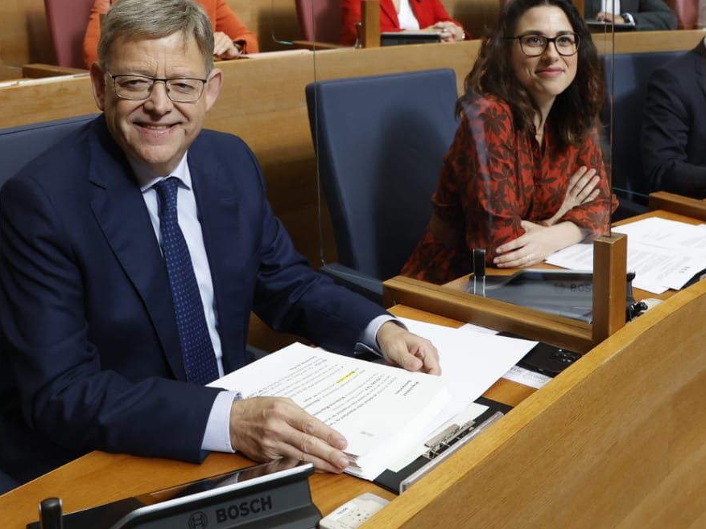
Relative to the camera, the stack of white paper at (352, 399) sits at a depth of 1.57 meters.
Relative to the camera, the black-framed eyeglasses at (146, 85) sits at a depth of 1.76 meters.
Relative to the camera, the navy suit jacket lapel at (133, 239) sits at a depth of 1.74 meters.
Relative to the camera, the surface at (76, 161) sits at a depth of 1.75 meters.
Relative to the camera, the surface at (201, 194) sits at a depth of 1.86 meters.
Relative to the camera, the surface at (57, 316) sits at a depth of 1.66 meters.
